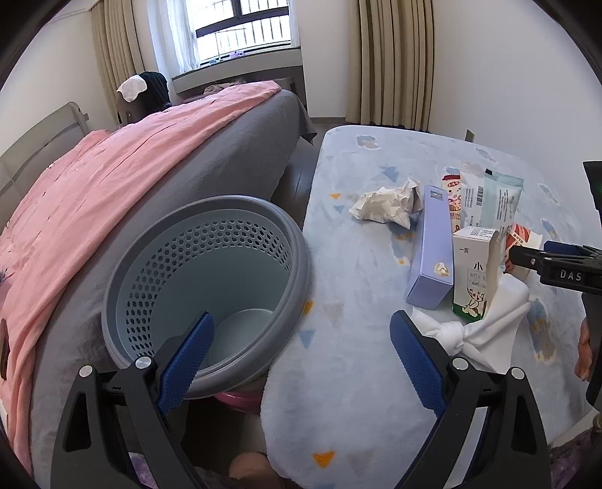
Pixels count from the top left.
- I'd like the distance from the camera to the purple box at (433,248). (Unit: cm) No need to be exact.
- Roughly 18 cm from the viewpoint.
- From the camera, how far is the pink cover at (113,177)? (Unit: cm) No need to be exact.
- Somewhere near 32 cm.
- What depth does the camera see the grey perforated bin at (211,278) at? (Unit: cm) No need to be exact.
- Close to 39 cm.
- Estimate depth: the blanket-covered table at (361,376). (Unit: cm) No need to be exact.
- Looks like 16 cm.
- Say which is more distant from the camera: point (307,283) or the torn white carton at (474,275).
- I think point (307,283).
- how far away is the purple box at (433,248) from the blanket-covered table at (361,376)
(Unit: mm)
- approx 124 mm
